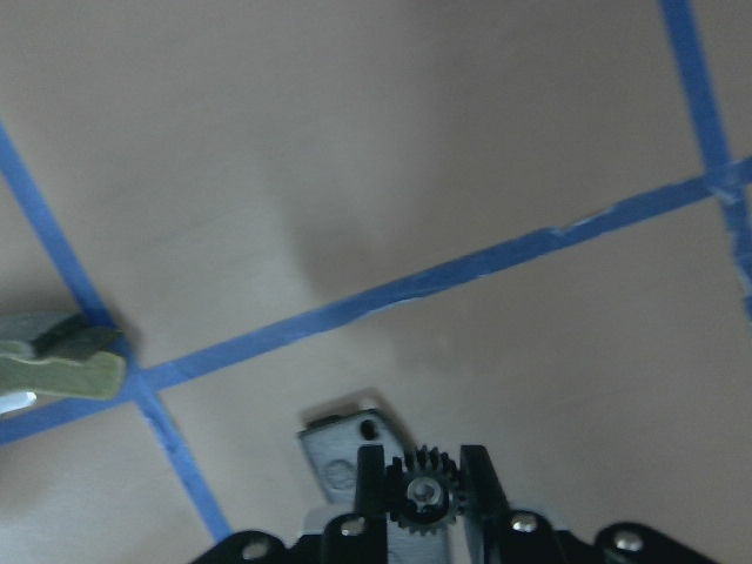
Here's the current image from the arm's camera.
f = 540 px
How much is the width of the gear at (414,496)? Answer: 0.7 inches
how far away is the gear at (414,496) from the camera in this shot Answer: 5.0 inches
